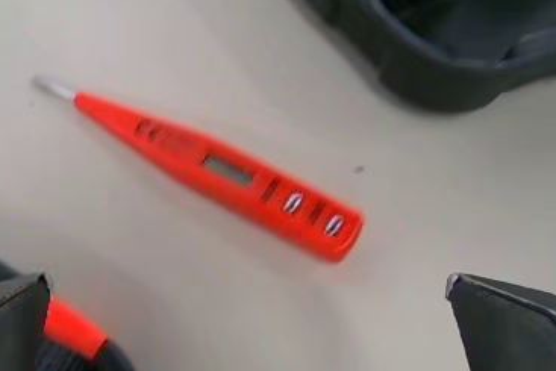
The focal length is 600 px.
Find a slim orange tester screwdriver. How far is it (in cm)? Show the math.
Pixel: (202, 170)
Edges: (185, 185), (210, 137)
Size in the image = √((210 - 185)² + (185 - 137)²) = 54 px
Actual size ≈ 1.7 cm
Depth = focal length × actual size / size in the image = 600 × 1.7 / 54 = 18.9 cm
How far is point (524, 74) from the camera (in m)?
0.186
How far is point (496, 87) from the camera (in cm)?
18.7
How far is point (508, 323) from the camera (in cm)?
8.5
